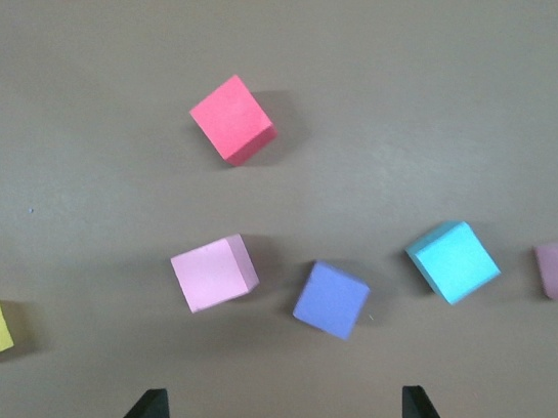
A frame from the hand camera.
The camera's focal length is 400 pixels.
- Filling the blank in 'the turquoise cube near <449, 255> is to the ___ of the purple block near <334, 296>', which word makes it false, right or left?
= left
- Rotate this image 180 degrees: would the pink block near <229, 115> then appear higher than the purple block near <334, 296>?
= no
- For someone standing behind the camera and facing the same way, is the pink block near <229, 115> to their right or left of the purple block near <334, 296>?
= left
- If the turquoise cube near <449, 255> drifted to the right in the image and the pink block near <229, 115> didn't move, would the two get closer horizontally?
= no
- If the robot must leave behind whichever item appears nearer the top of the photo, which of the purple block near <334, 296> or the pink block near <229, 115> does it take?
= the purple block
